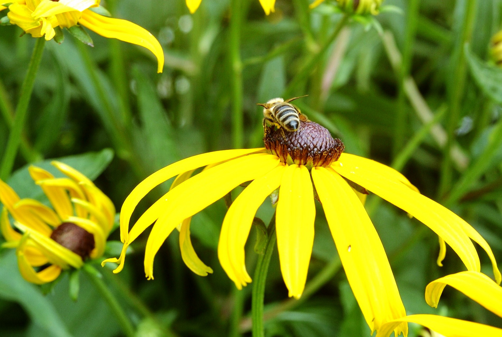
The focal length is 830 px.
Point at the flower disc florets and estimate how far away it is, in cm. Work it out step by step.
Position in the image: (304, 145)
Endpoints: (263, 140), (343, 149)
Span in pixels = √((343 - 263)² + (149 - 140)²) = 81 px
Physical span ≈ 2.0 cm
Distance = focal length · physical span / span in pixels = 830 · 2.0 / 81 = 20.5 cm
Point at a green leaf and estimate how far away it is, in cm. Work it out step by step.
Position in the image: (76, 161)
Endpoints: (10, 185), (113, 155)
Span in pixels = √((113 - 10)² + (185 - 155)²) = 107 px
Physical span ≈ 3.3 cm
Distance = focal length · physical span / span in pixels = 830 · 3.3 / 107 = 25.6 cm
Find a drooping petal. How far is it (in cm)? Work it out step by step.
Position in the image: (415, 209)
Endpoints: (336, 161), (479, 257)
Span in pixels = √((479 - 336)² + (257 - 161)²) = 172 px
Physical span ≈ 3.8 cm
Distance = focal length · physical span / span in pixels = 830 · 3.8 / 172 = 18.3 cm
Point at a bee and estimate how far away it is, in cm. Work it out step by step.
Position in the image: (282, 114)
Endpoints: (257, 104), (308, 118)
Span in pixels = √((308 - 257)² + (118 - 104)²) = 53 px
Physical span ≈ 1.4 cm
Distance = focal length · physical span / span in pixels = 830 · 1.4 / 53 = 21.9 cm
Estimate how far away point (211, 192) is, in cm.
18.4
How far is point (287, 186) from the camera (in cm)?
18.7
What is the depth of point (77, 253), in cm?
22.3
